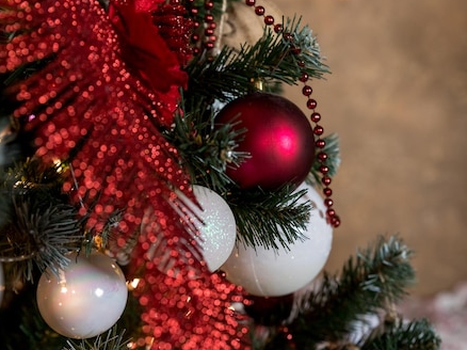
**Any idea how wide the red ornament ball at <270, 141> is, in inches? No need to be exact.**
roughly 3 in

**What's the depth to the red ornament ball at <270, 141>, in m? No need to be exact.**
roughly 0.78 m

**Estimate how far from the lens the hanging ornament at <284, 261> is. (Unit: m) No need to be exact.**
roughly 0.86 m

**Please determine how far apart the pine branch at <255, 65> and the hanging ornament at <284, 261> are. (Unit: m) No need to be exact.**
roughly 0.18 m

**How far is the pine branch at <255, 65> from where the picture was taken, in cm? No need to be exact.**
roughly 80 cm

